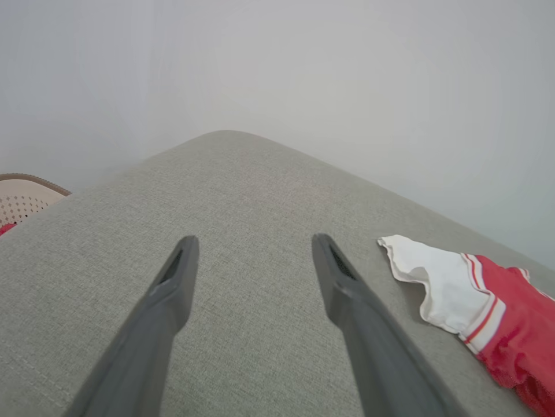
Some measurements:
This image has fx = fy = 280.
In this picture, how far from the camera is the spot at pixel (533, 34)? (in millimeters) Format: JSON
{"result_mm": 469}

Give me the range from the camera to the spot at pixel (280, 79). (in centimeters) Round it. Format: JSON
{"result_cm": 61}

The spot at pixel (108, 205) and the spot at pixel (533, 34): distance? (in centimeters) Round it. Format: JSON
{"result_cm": 69}

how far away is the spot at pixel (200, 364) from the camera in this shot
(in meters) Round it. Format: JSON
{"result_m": 0.20}

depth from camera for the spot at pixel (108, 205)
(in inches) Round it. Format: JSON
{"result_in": 11}

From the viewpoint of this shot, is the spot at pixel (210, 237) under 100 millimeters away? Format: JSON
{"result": false}

